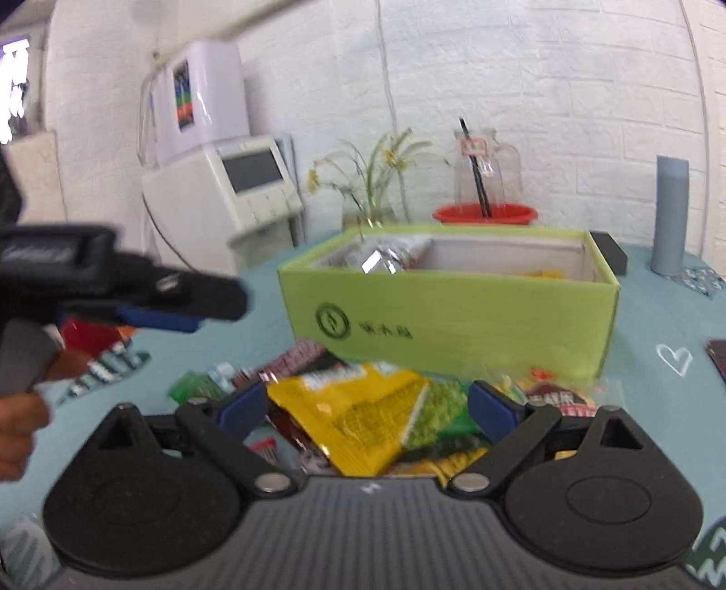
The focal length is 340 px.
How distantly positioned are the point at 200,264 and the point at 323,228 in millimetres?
347

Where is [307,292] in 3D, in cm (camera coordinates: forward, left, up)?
(29.9, 6.0, 0.9)

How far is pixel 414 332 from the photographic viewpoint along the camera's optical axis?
26.6 centimetres

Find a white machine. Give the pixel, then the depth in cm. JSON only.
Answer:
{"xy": [227, 182], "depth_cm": 66.4}

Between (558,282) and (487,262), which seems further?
(487,262)

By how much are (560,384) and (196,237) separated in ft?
2.754

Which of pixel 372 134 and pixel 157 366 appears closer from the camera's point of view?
pixel 157 366

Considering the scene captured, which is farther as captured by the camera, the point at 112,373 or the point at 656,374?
the point at 112,373

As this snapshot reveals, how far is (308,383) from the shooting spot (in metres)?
0.196

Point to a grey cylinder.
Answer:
(672, 213)

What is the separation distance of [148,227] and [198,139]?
0.435 meters

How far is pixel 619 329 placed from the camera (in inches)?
11.33

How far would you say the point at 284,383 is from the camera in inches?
7.95

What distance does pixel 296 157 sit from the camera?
81.5cm

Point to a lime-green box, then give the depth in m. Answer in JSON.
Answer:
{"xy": [454, 313], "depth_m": 0.243}

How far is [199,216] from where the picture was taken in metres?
0.725

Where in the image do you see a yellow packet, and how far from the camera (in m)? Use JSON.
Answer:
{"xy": [359, 413], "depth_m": 0.181}

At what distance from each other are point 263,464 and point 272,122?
943 millimetres

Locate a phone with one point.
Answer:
[719,354]

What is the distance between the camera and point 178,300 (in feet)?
0.378

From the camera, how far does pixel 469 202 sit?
23.31 inches

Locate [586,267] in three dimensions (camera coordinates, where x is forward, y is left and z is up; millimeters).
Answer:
(288, -212, 35)
